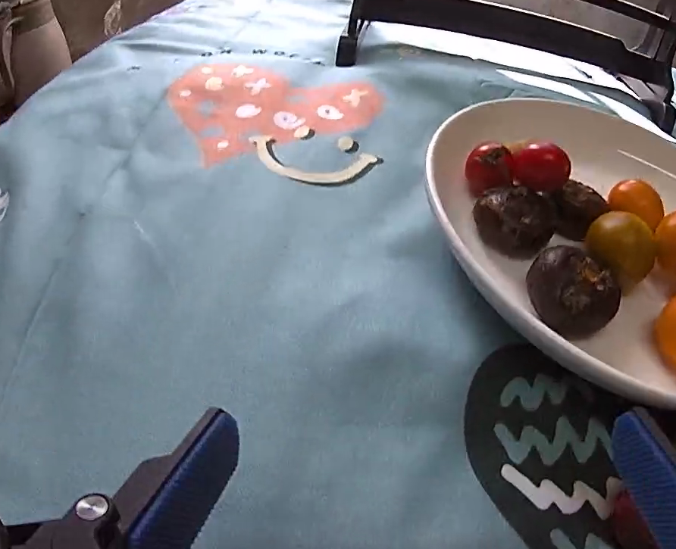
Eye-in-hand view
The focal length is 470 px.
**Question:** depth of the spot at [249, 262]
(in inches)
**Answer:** 8

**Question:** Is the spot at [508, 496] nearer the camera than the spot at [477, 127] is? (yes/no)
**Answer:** Yes

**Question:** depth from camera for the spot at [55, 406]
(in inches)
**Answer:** 6

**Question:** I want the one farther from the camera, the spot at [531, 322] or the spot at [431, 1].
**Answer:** spot at [431, 1]

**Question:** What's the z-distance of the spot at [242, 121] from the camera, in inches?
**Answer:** 12

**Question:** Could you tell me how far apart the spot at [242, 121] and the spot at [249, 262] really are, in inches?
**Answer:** 5

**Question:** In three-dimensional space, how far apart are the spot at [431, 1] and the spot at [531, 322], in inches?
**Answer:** 15

